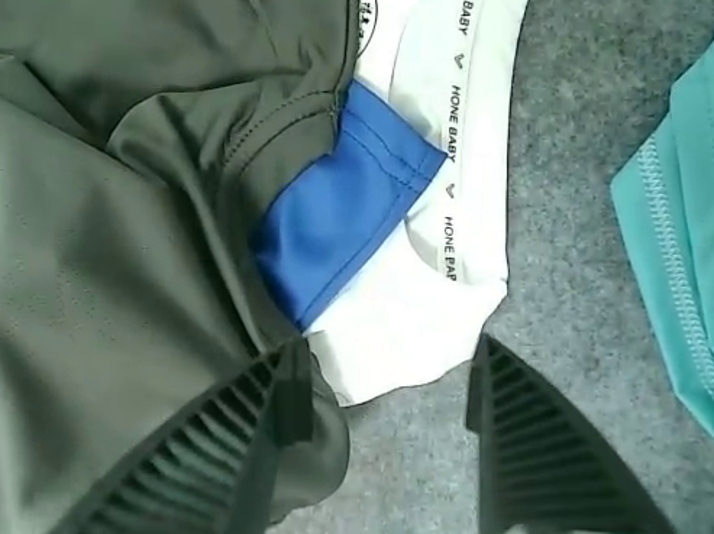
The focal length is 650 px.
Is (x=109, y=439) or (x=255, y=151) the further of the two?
(x=255, y=151)

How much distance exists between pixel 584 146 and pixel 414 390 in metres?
0.11

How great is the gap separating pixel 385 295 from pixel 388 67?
0.284 ft

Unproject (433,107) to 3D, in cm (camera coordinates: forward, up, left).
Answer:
(24.2, 5.9, -2.9)

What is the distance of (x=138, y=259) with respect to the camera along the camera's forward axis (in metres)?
0.21

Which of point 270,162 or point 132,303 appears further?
point 270,162

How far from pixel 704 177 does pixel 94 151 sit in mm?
215

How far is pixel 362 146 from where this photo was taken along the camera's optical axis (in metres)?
0.24

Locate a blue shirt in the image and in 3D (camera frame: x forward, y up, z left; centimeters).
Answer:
(335, 201), at (24.4, 2.4, 0.8)

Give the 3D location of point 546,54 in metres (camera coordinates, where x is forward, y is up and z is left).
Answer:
(0.242, 0.079, -0.070)

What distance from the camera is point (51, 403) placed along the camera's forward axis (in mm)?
203

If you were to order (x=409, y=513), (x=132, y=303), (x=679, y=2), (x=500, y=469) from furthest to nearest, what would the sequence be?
(x=409, y=513) > (x=679, y=2) > (x=132, y=303) > (x=500, y=469)

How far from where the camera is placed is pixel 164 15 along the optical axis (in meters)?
0.24

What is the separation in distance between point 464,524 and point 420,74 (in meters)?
0.18

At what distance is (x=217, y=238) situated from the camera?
22.8 centimetres

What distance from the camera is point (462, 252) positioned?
0.25 m

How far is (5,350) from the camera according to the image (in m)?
0.20

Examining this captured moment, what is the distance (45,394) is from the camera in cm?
20.2
